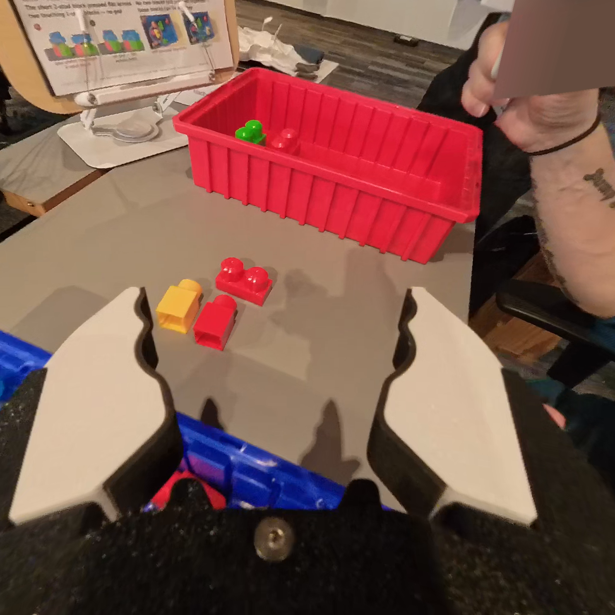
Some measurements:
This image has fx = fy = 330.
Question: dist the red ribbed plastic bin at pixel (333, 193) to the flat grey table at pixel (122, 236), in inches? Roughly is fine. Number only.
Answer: 11

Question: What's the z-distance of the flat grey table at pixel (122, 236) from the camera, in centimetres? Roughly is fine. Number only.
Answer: 43

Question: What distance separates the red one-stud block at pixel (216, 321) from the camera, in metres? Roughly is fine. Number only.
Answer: 0.34

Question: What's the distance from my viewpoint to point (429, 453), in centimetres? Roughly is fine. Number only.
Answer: 7

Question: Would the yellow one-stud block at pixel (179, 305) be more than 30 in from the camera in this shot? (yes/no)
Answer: no

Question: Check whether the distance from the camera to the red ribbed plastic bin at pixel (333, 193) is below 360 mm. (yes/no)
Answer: no

